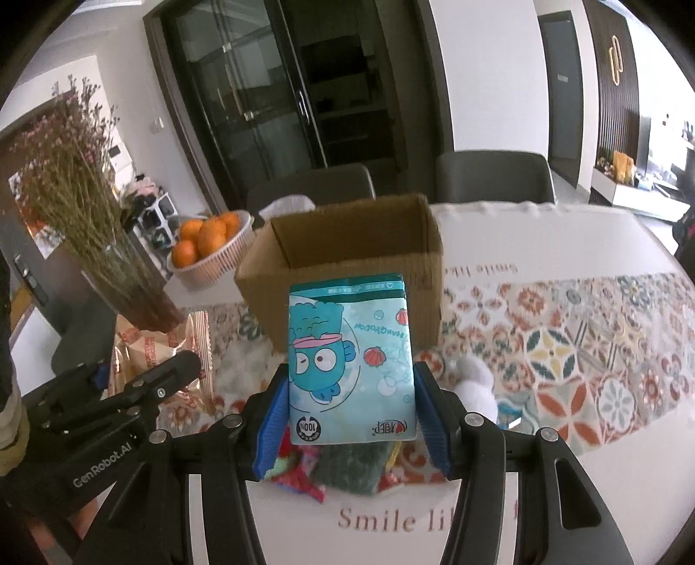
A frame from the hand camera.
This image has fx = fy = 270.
estimated depth of the blue tissue pack at pixel (352, 365): 10.1 cm.
camera-to-white plush toy at pixel (476, 383) distance: 25.3 cm.
point-to-point distance the white plush toy at pixel (476, 383)–the patterned runner at pixel (565, 348): 17.4 cm.
Distance (the blue tissue pack at pixel (352, 365), pixel (306, 83)): 159.3 cm.
